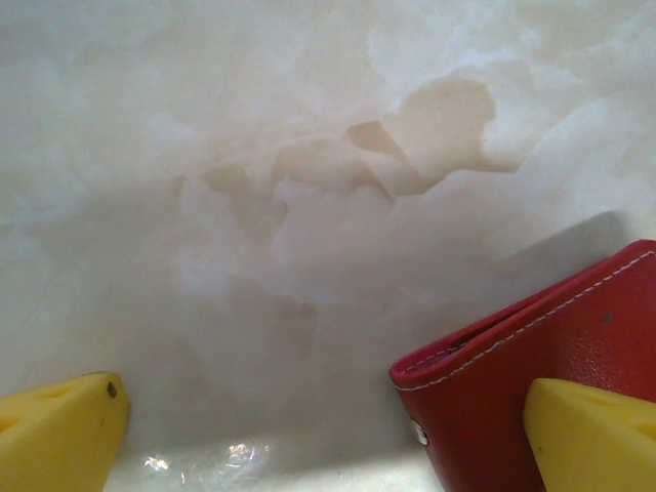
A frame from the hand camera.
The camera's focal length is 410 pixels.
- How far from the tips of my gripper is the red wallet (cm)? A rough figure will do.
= 6
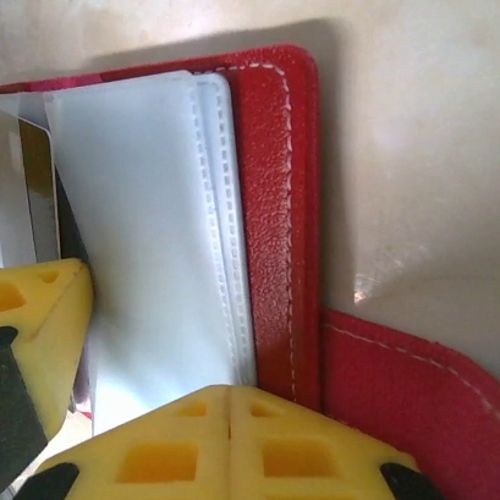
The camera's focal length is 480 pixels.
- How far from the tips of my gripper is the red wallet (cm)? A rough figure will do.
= 4
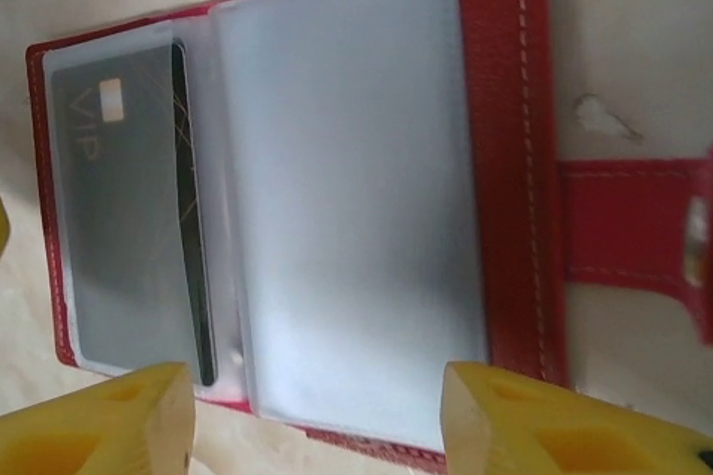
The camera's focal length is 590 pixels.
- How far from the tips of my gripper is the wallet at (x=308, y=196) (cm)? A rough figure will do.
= 4
